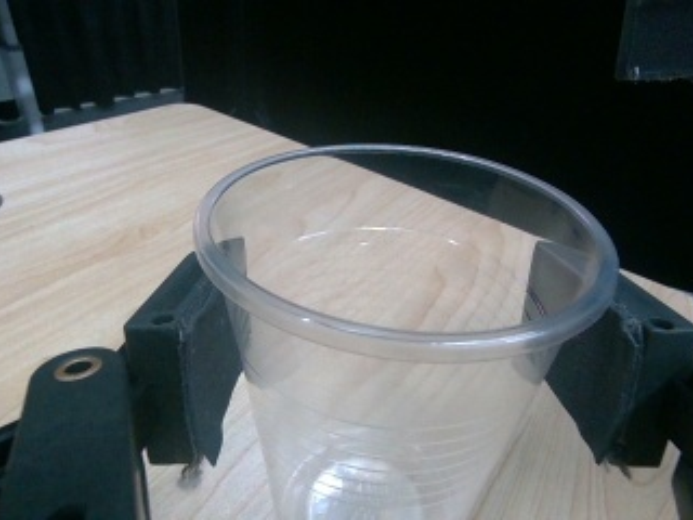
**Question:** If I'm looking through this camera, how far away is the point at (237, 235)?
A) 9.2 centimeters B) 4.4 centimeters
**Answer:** A)

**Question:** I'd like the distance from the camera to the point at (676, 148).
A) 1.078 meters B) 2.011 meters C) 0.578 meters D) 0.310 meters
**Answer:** C)

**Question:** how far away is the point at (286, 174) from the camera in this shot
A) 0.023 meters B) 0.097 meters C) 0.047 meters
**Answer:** B)

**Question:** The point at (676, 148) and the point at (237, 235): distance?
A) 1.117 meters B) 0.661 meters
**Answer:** B)

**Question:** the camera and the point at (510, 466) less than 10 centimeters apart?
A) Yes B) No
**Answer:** B)

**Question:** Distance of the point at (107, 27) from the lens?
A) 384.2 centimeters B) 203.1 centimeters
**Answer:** B)

